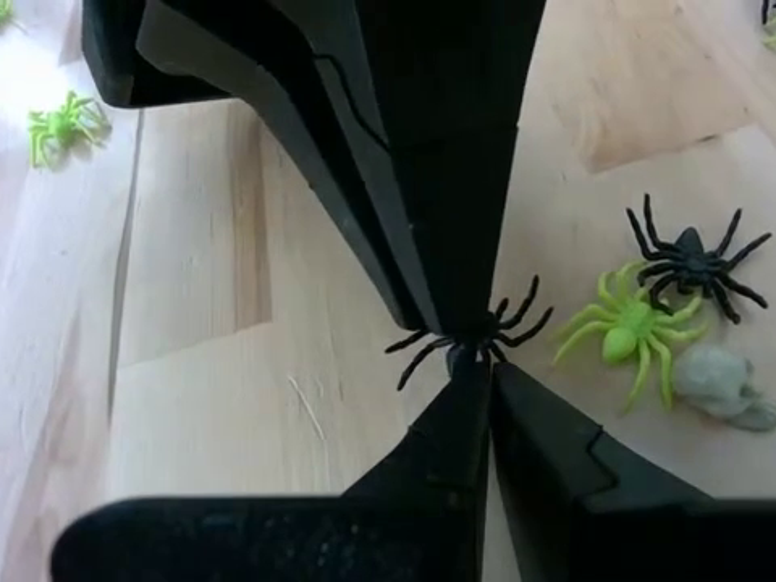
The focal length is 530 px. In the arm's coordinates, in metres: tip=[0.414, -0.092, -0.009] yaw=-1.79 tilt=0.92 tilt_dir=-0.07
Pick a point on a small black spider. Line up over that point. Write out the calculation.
Small black spider: at (480, 340)
Where the gripper would land: (493, 390)
Offset right in the picture ≈ -0.002 m
Offset up in the picture ≈ 0.007 m
Picture right, in the arm's axes = (cos(yaw), sin(yaw)) = (cos(-1.79), sin(-1.79)) = (-0.217, -0.976)
Picture up, in the arm's axes = (-sin(yaw), cos(yaw)) = (0.976, -0.217)
Move = offset right * picture right + offset up * picture up = -0.002 * (-0.217, -0.976) + 0.007 * (0.976, -0.217) = (0.007, 0.000) m
New position = tip + move = (0.414, -0.092) + (0.007, 0.000) = (0.421, -0.092) m
Length of the move = sqrt(0.007^2 + 0.000^2) = 0.007 m
Lined up to begin with (within 0.02 m)? 0.007 < 0.02, so yes
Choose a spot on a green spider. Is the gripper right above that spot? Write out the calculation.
Green spider: at (75, 120)
Where the gripper would land: (493, 390)
Offset right in the picture ≈ -0.144 m
Offset up in the picture ≈ 0.110 m
Picture right, in the arm's axes = (cos(yaw), sin(yaw)) = (cos(-1.79), sin(-1.79)) = (-0.217, -0.976)
Picture up, in the arm's axes = (-sin(yaw), cos(yaw)) = (0.976, -0.217)
Move = offset right * picture right + offset up * picture up = -0.144 * (-0.217, -0.976) + 0.110 * (0.976, -0.217) = (0.139, 0.117) m
New position = tip + move = (0.414, -0.092) + (0.139, 0.117) = (0.553, 0.025) m
Length of the move = sqrt(0.139^2 + 0.117^2) = 0.182 m
Lined up (within 0.02 m)? 0.182 >= 0.02, so no
